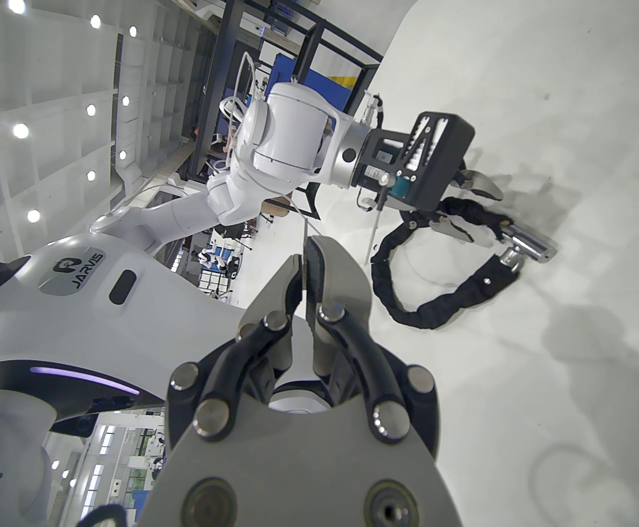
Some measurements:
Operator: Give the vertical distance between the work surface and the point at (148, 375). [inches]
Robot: Its height is 13.4 inches.
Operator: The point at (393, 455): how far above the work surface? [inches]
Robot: Its height is 10.0 inches.
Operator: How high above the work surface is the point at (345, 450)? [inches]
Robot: Its height is 10.4 inches.
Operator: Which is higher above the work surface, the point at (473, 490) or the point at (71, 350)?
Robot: It's the point at (71, 350).
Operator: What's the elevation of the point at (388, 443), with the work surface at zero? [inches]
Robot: It's 10.0 inches up.
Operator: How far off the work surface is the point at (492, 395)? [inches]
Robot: It's 0.0 inches up.
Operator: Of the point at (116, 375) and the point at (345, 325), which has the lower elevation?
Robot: The point at (345, 325) is lower.
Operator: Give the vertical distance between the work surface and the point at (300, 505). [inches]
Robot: It's 10.8 inches up.
